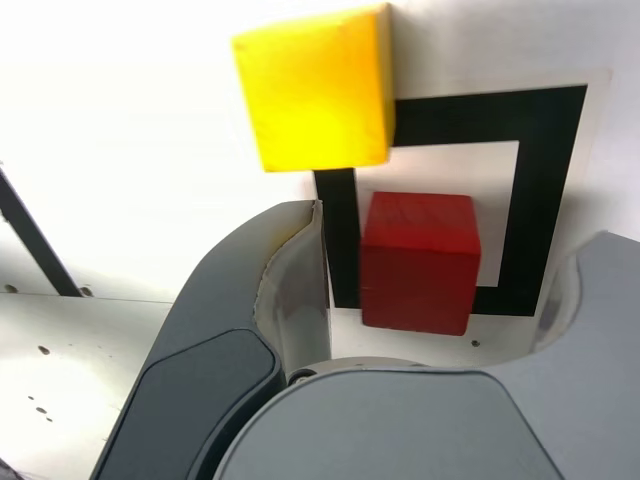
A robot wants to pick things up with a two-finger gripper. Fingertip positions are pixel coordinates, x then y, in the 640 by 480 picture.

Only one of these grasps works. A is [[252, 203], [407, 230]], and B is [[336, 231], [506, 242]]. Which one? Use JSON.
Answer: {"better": "B", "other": "finger_hits_object"}

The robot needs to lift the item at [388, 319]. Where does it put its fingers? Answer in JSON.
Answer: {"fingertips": [[342, 243], [496, 251]]}

